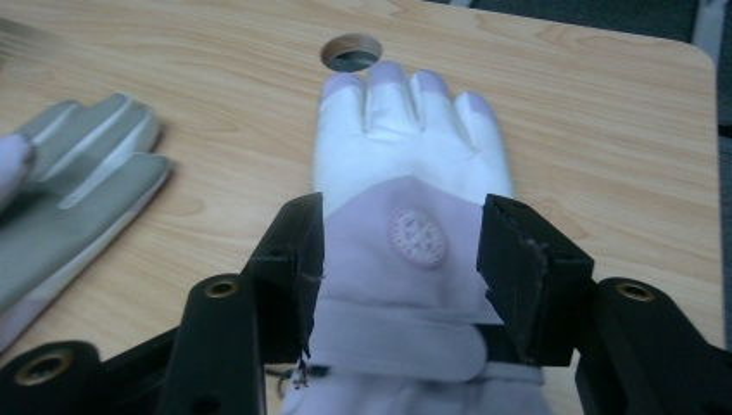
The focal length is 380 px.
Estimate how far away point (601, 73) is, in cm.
26.5
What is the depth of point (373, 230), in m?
0.170
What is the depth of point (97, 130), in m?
0.247
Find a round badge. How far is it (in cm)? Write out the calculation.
Location: (415, 236)
Edge pixels: (391, 224), (445, 251)
Span in the image = sqrt((445 - 391)^2 + (251 - 224)^2) = 60 px
Physical span: about 2.7 cm
Distance from the camera = focal length * physical span / span in the image = 380 * 2.7 / 60 = 17.1 cm
